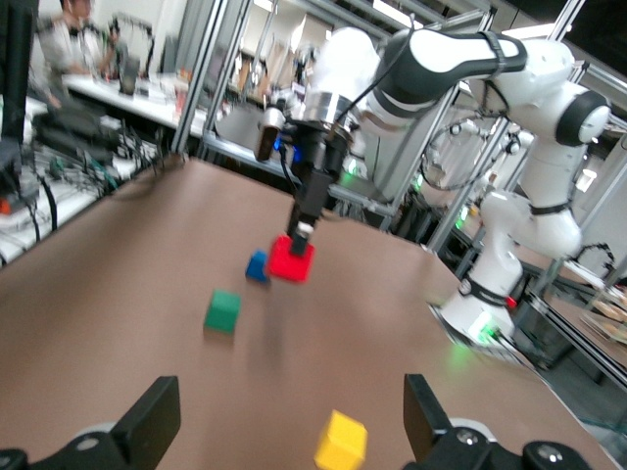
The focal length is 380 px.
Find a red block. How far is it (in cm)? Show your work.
Pixel: (288, 266)
Edges: (269, 253), (310, 263)
Apparent span = √((310 - 269)² + (263 - 253)²) = 42 px
True span ≈ 6.3 cm
Distance from the camera = focal length · true span / apparent span = 380 · 6.3 / 42 = 57.0 cm
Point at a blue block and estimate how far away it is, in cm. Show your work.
Pixel: (256, 271)
Edges: (257, 251), (257, 280)
Apparent span = 280 - 251 = 29 px
True span ≈ 6.6 cm
Distance from the camera = focal length · true span / apparent span = 380 · 6.6 / 29 = 86.5 cm
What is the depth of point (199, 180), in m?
1.30
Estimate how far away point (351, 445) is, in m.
0.51
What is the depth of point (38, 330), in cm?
50.2
